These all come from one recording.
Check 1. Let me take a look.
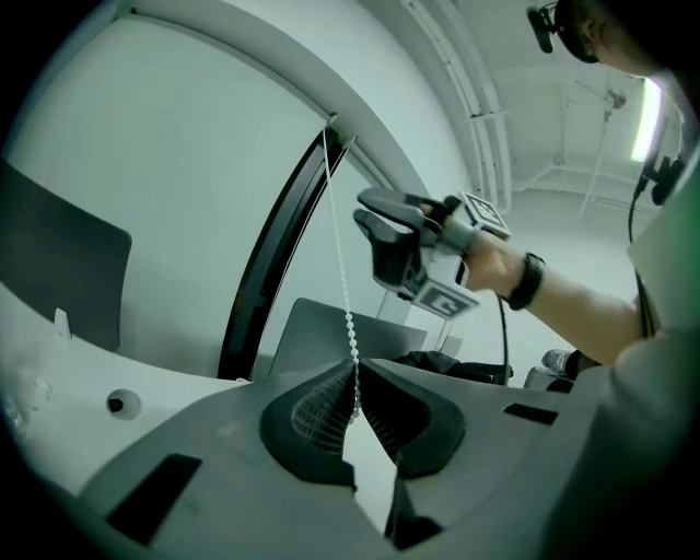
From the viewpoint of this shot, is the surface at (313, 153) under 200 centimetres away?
yes
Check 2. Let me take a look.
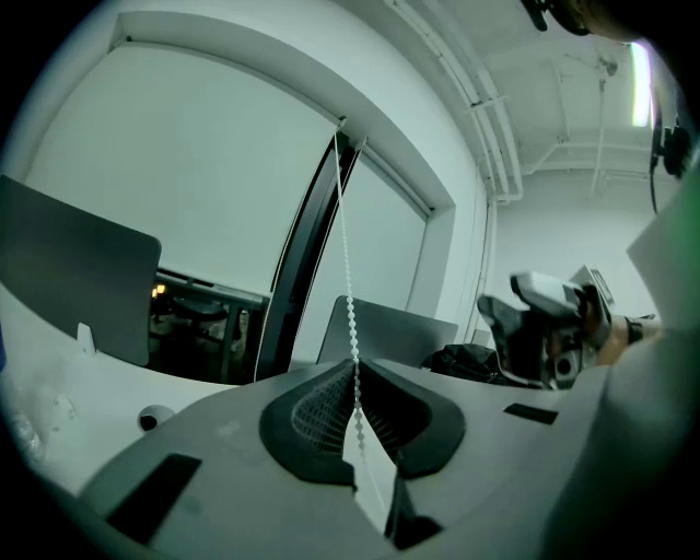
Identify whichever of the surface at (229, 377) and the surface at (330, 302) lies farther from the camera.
the surface at (229, 377)
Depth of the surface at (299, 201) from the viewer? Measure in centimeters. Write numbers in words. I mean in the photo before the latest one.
sixty-five centimetres
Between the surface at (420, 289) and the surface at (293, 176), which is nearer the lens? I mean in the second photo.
the surface at (293, 176)
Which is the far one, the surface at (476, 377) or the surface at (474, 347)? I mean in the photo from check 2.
the surface at (474, 347)
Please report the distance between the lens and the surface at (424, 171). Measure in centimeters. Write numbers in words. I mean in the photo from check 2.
eighty centimetres
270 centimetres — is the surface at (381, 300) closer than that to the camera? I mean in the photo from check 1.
yes
